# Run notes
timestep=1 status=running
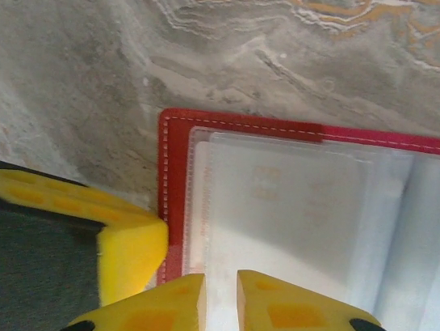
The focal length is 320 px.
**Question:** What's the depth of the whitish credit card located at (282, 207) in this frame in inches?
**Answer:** 4.3 in.

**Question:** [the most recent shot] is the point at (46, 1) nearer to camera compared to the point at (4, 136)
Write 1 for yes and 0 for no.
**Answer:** 1

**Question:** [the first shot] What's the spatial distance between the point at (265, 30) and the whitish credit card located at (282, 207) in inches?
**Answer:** 2.3 in.

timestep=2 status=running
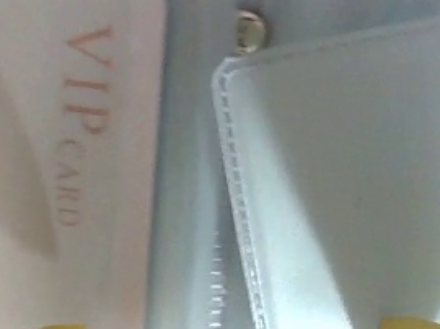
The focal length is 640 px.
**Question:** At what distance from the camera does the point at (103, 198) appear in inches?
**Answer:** 3.9 in.

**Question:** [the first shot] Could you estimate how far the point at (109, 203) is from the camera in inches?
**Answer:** 4.6 in.

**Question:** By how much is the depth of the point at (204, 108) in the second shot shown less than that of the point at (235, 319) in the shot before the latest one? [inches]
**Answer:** 1.3 in.

